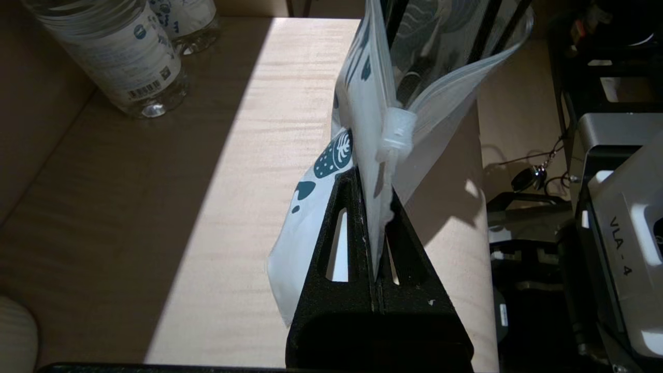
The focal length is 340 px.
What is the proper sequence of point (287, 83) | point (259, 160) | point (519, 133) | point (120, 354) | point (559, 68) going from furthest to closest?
point (519, 133) > point (559, 68) > point (287, 83) > point (259, 160) > point (120, 354)

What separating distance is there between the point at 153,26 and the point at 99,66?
0.049m

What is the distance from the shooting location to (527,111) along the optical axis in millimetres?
1258

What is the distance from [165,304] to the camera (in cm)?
21.4

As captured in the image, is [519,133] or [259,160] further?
[519,133]

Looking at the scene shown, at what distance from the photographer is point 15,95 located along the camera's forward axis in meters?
0.254

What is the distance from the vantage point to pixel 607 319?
0.363m

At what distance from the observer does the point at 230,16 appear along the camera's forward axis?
36.8cm

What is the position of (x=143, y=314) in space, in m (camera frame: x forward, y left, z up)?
(0.212, 0.120, -0.079)

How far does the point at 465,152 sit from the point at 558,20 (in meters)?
0.439

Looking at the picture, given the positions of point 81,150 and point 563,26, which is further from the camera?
point 563,26

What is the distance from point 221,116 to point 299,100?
70 mm

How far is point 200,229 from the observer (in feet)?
0.788

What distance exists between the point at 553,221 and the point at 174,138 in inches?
31.17

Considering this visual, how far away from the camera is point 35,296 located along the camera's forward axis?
0.728ft

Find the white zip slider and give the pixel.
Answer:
(396, 131)

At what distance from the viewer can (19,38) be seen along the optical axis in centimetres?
25.2

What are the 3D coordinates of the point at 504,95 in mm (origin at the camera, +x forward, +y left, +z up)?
(1299, -665, 363)
